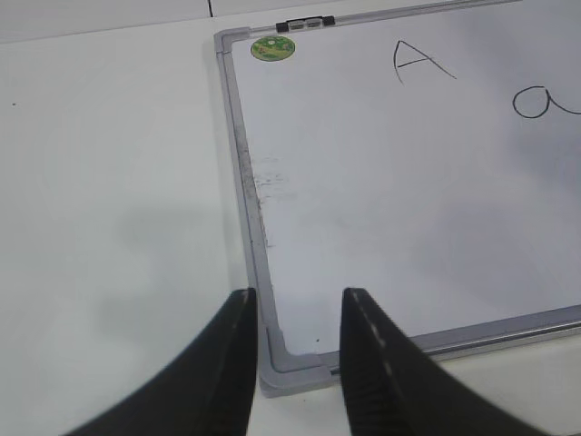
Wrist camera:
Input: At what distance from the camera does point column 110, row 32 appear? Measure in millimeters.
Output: 612 mm
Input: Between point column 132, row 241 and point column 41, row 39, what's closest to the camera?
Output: point column 132, row 241
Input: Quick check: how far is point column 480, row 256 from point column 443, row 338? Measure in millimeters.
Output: 80 mm
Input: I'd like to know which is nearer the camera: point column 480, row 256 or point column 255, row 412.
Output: point column 255, row 412
